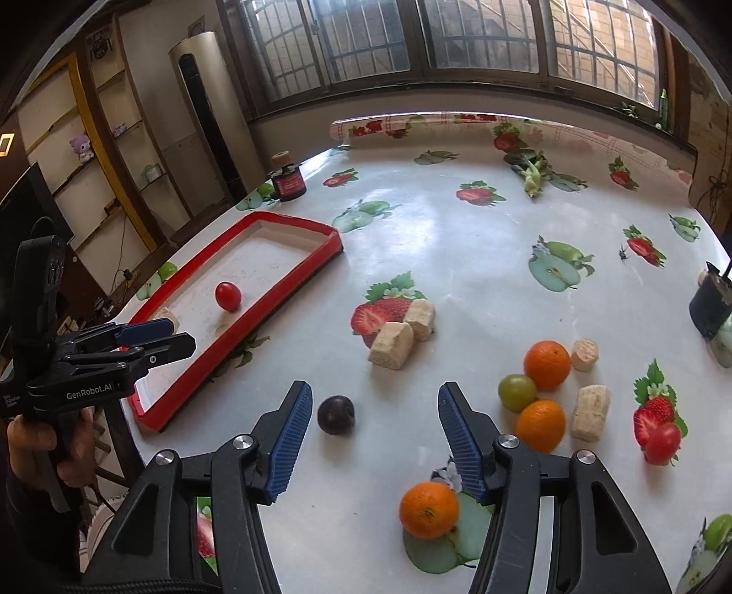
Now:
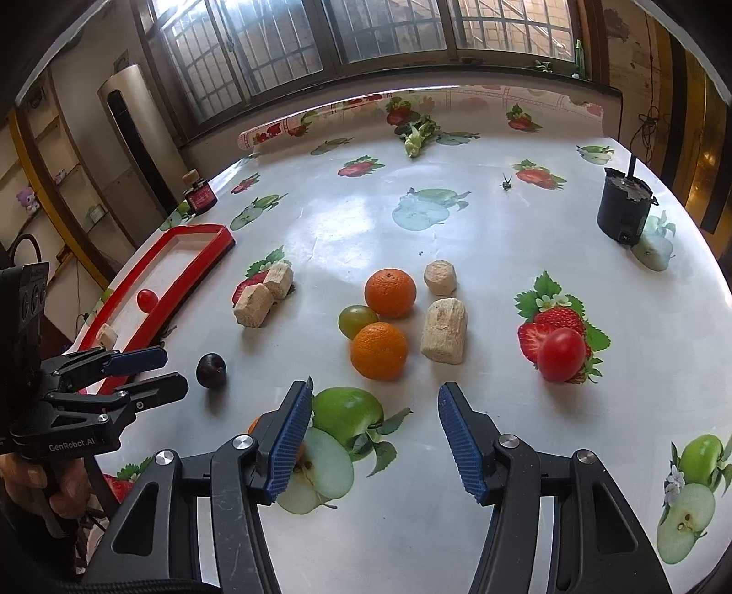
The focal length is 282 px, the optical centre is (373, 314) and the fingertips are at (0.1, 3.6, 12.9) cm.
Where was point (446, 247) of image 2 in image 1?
[581, 318]
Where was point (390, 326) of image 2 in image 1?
[559, 408]
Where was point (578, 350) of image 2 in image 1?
[677, 443]
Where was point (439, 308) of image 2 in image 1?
[596, 394]
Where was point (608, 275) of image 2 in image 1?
[695, 369]
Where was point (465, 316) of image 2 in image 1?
[609, 403]
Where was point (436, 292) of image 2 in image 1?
[579, 368]
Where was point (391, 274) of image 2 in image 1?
[558, 350]
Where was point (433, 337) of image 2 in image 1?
[589, 422]
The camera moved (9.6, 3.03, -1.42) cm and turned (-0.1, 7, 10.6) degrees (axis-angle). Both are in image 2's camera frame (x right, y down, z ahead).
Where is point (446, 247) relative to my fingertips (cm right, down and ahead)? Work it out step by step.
Same point in image 1: (581, 318)
Lens distortion: too large to triangulate
Depth ~ 24.1 cm
Right of the camera ~ 6.5 cm
Down from the camera ~ -6.0 cm
Offset = (right, down, depth) - fingertips = (6.5, -6.0, 24.1) - (0.1, 3.6, 12.9) = (6.4, -9.6, 11.2) cm
Would the fingertips close on that exact spot? no
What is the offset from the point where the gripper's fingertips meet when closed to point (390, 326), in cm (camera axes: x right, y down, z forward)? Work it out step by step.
Same point in image 1: (559, 408)
Lens distortion: too large to triangulate
Depth ~ 16.8 cm
Right of the camera = (x - centre x) * depth / focal length = (390 - 373) * 16.8 / 282 = 1.0 cm
Down from the camera = (y - centre y) * depth / focal length = (326 - 314) * 16.8 / 282 = 0.7 cm
Offset = (right, down, depth) - fingertips = (1.0, 0.7, 16.8) - (0.1, 3.6, 12.9) = (0.9, -2.9, 3.9) cm
Would the fingertips close on that exact spot? no
